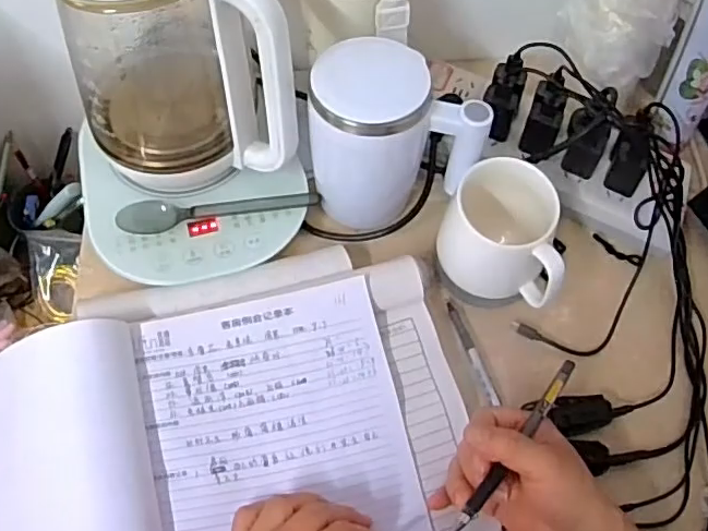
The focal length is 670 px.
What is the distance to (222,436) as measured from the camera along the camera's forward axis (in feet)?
1.45

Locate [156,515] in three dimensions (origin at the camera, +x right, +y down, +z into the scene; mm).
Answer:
(-117, 167, 404)

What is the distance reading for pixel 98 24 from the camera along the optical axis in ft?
1.30

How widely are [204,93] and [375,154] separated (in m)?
0.14

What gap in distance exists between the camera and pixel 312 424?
453 millimetres

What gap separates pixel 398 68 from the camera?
0.46 m

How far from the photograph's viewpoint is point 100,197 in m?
0.52

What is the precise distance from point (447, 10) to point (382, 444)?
0.39m

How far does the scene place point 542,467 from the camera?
374mm

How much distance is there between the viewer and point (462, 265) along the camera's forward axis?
0.49 meters

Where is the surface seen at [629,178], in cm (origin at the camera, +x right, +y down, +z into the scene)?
(24.3, -6.3, 54.8)

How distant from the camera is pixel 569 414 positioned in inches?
18.23

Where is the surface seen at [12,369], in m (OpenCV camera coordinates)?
(-0.244, 0.085, 0.445)

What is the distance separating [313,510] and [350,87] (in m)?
0.28

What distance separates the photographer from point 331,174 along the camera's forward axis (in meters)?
0.51
